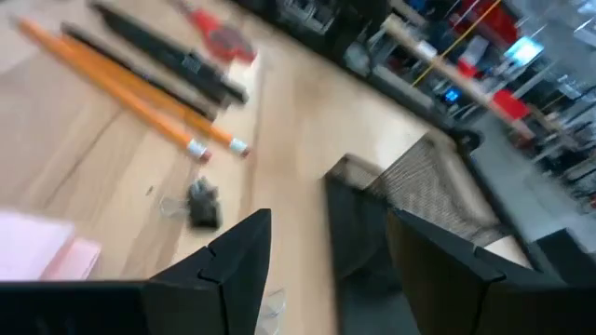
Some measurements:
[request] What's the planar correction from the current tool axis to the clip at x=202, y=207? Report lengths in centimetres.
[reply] left: 7.8 cm, down: 4.3 cm
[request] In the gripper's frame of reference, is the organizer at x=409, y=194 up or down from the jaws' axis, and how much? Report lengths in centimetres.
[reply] down: 8.1 cm
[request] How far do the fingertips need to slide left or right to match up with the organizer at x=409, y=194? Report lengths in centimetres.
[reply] right: 10.4 cm
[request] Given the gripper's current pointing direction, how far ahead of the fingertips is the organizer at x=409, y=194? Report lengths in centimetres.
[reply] 18.8 cm
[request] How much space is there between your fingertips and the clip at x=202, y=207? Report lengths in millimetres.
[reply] 126 mm
